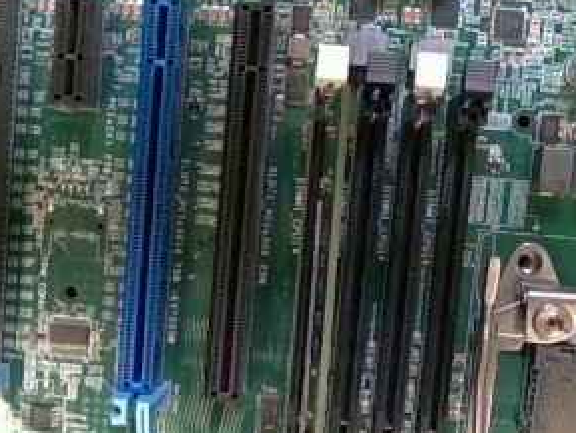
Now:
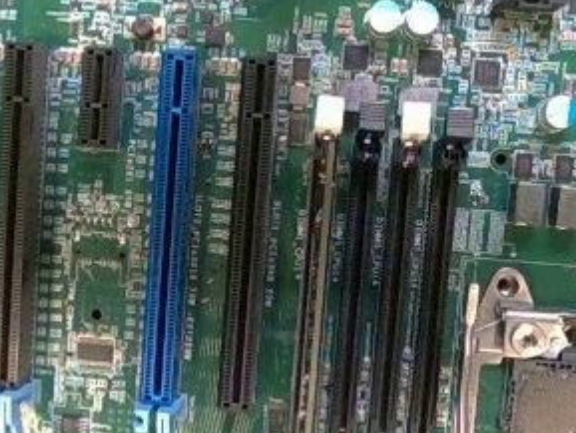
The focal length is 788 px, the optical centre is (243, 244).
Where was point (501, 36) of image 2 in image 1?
out of view
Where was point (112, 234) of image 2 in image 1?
[89, 203]
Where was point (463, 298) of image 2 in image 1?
[480, 276]
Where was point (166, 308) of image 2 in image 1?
[147, 285]
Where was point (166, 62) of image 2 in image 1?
[149, 9]
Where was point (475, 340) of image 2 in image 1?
[493, 323]
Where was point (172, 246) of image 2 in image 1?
[155, 216]
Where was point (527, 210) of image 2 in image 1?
[553, 178]
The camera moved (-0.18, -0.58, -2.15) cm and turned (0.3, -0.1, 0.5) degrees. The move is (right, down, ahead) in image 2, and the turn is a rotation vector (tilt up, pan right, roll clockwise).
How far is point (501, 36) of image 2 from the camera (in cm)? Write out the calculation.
Same point in image 1: out of view, so can't triangulate
Estimated depth ≈ 19.8 cm
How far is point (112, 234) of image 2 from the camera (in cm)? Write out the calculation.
Same point in image 1: (89, 203)
Lens distortion: small
Without the rotation = (89, 203) rotated by (-0.3, 0.1, -0.5) degrees = (90, 208)
Disparity in y = 208 - 234 = -26 px
Pixels from centre = 208 - 244 = -36 px
Depth = (focal length × move down - pixels from centre × move ahead) / disparity = (788 × (-0.58) - (-36) × (-2.15)) / (-26) = (-457.04 - 77.4) / (-26) = -534.44 / (-26) = 20.6 cm
